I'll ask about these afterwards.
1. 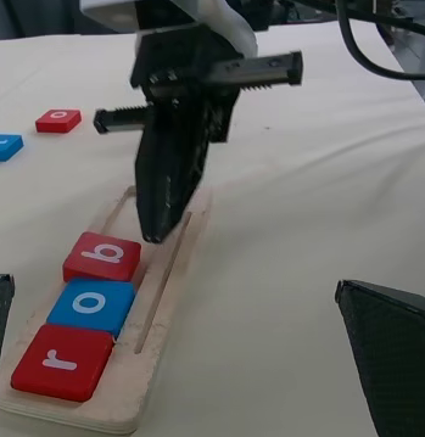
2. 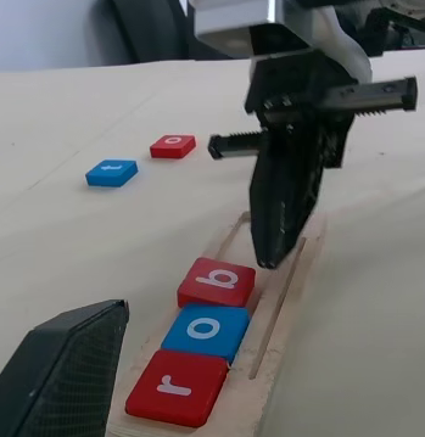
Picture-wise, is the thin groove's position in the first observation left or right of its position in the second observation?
left

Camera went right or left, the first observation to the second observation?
left

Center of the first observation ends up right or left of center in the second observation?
right

